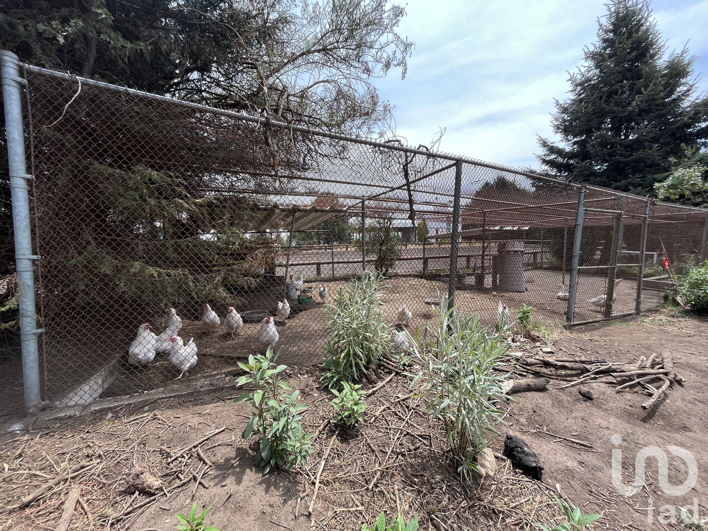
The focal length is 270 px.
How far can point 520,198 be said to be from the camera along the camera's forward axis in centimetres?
488

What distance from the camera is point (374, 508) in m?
1.43

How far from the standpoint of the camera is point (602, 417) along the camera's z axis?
2.13 metres

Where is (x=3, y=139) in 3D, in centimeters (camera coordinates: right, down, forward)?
(-308, -111, 234)

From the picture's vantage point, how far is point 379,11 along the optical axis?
3936 millimetres

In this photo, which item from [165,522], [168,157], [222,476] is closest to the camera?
[165,522]

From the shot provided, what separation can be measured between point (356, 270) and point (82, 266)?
19.5 feet

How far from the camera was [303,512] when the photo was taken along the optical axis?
1.37 meters

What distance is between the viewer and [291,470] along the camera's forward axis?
5.15 feet

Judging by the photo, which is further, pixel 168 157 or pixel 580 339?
pixel 580 339

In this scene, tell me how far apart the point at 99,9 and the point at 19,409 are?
355 centimetres

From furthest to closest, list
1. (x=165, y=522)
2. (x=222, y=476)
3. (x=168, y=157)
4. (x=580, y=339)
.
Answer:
(x=580, y=339) → (x=168, y=157) → (x=222, y=476) → (x=165, y=522)

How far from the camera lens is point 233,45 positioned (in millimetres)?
3496

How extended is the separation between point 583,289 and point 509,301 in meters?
3.41

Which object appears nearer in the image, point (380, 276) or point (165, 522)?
point (165, 522)

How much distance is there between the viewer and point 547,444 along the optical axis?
1.87 metres

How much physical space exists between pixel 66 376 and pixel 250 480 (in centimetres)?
200

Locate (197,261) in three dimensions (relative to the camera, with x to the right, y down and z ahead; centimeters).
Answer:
(-164, -4, 279)

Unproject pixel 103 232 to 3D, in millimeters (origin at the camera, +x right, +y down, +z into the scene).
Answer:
(-2269, -295, 2416)

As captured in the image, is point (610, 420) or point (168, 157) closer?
point (610, 420)

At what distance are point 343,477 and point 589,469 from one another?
1.56 m

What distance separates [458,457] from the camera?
5.16 ft

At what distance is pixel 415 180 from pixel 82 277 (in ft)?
11.4
